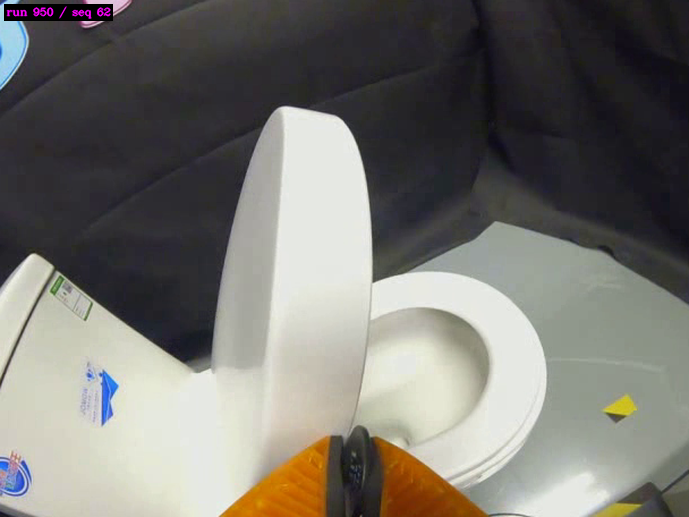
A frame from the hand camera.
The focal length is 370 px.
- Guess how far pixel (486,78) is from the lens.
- 833 mm
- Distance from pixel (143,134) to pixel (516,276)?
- 925 mm
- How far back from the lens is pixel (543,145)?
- 852 mm
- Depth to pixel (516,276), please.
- 864 mm
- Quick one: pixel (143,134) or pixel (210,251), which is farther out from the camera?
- Pixel (210,251)
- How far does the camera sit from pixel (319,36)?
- 637 mm
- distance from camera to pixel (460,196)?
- 1035 mm
